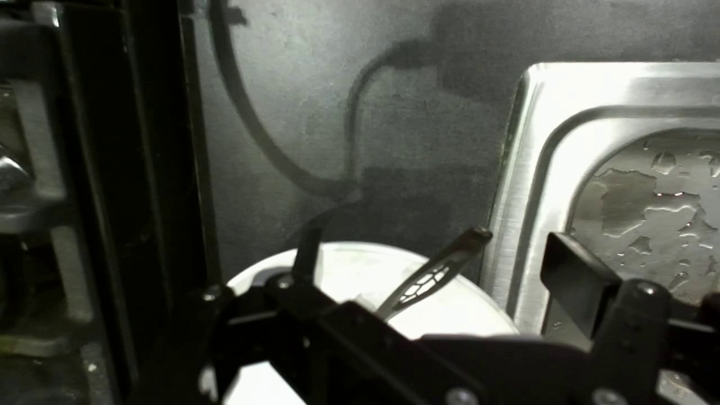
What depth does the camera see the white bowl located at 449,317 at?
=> ~21.1 cm
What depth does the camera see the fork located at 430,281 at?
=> ~18.1 cm
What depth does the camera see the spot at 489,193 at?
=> ~24.4 cm
